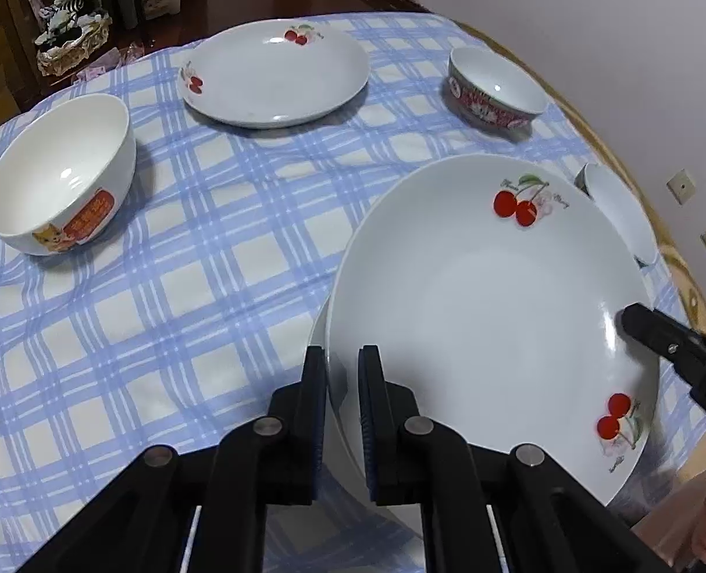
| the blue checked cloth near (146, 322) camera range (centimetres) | 19.9 |
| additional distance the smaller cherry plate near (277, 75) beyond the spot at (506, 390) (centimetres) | 14.9 |
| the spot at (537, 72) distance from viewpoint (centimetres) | 98.4 |
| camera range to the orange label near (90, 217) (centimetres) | 17.7 |
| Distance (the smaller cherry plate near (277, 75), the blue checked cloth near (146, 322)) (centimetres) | 26.7 |
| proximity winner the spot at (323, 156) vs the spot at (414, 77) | spot at (323, 156) |
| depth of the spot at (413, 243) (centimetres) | 15.8 |
